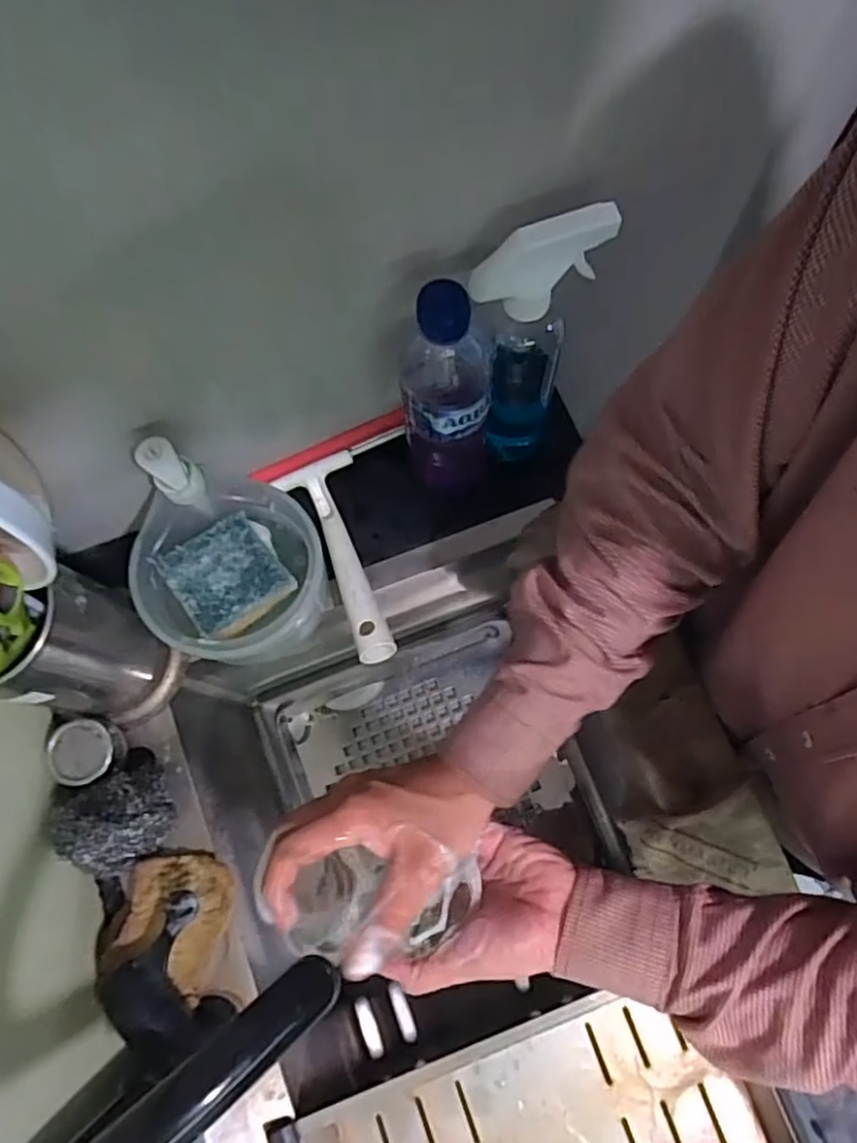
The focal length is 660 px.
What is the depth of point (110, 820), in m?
0.463
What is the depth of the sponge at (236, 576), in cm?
50.6
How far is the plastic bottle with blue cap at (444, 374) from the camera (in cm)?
48.9
